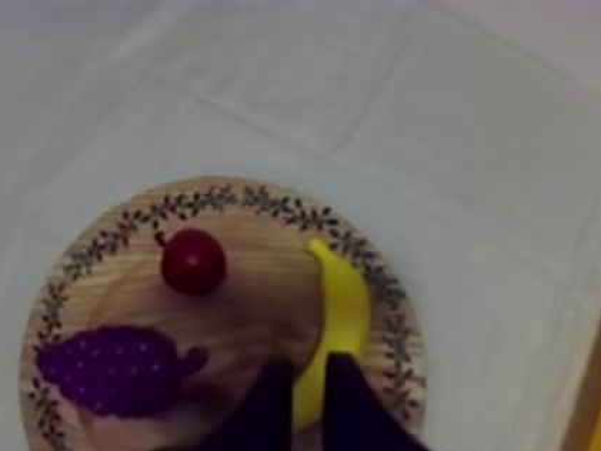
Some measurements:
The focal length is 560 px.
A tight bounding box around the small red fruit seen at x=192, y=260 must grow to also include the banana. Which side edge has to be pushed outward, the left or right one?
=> right
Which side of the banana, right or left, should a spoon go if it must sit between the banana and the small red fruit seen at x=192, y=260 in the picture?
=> left
